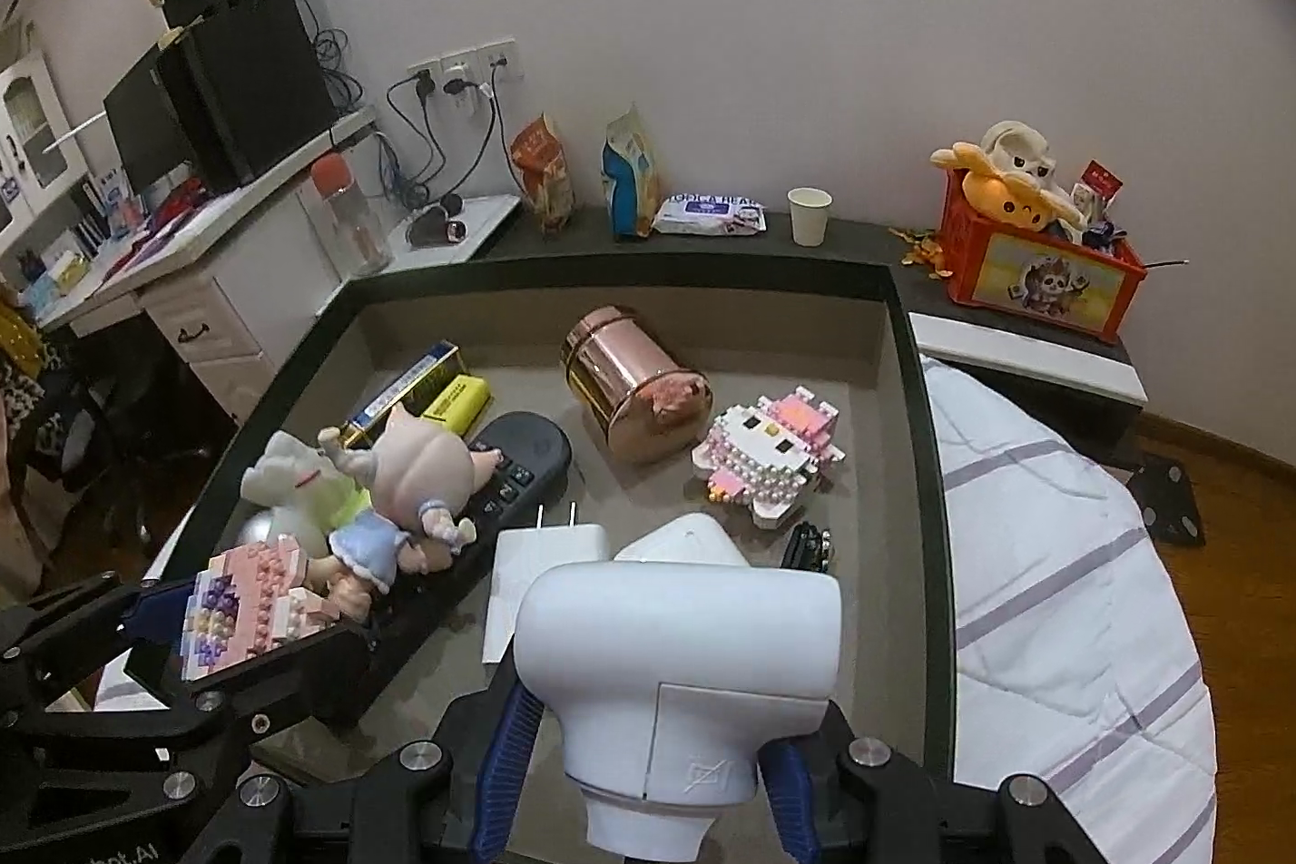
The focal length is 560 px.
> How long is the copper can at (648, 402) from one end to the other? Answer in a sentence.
At its longest, the copper can at (648, 402) measures roughly 2.6 inches.
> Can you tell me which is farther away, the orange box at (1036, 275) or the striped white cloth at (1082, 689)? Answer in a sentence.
Between the orange box at (1036, 275) and the striped white cloth at (1082, 689), the one lying at greater depth is the orange box.
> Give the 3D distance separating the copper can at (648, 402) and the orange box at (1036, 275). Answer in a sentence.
The real-world distance between the copper can at (648, 402) and the orange box at (1036, 275) is approximately 31.8 inches.
